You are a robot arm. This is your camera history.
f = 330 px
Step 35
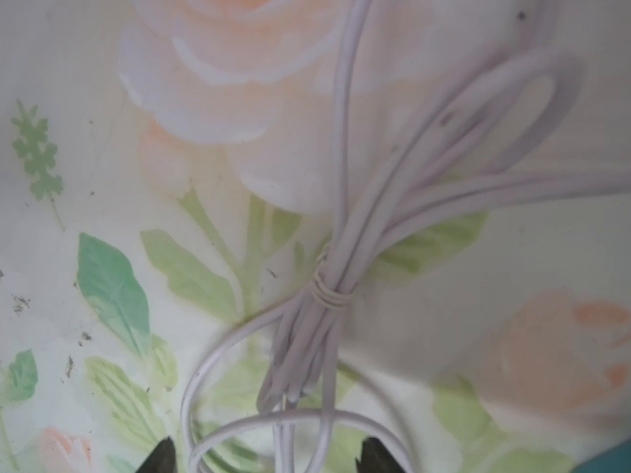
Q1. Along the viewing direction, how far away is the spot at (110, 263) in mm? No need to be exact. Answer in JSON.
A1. {"value_mm": 129}

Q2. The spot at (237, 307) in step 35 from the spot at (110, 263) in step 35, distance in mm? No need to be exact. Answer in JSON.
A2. {"value_mm": 59}

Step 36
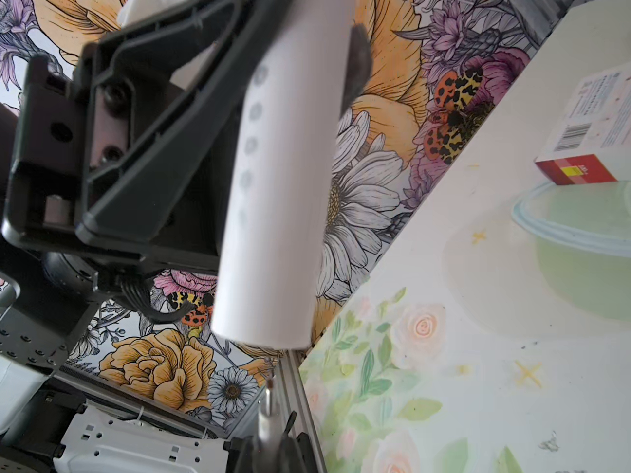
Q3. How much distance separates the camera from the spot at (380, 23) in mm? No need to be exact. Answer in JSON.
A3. {"value_mm": 566}

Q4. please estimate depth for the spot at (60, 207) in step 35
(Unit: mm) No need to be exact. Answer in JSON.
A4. {"value_mm": 128}

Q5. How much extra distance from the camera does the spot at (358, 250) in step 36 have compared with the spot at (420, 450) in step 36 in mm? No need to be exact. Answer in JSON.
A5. {"value_mm": 297}

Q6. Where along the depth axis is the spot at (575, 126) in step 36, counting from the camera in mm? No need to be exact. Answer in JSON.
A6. {"value_mm": 385}

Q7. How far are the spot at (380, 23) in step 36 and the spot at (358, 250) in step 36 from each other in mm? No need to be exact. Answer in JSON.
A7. {"value_mm": 353}

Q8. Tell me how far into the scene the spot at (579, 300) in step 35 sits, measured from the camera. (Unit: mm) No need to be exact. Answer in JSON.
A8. {"value_mm": 110}

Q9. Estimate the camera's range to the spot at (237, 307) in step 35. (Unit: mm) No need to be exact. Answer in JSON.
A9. {"value_mm": 125}

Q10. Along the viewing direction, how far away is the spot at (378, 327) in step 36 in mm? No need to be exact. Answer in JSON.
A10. {"value_mm": 529}

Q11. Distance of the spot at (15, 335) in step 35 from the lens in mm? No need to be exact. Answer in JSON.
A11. {"value_mm": 144}

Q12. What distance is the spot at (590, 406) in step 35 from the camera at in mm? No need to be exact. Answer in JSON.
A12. {"value_mm": 115}

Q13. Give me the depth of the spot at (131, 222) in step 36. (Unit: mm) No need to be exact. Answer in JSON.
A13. {"value_mm": 98}

